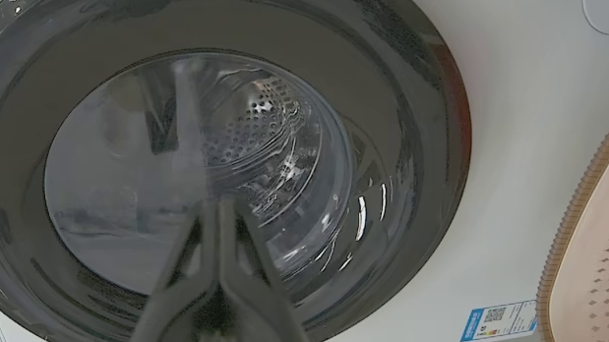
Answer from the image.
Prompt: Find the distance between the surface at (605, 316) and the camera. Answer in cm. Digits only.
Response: 51.8

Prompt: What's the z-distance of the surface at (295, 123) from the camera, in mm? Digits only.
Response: 466

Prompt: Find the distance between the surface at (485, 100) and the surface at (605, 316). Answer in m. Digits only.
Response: 0.241

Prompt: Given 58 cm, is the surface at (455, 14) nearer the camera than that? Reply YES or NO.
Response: YES

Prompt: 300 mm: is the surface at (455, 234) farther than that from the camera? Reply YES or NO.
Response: YES

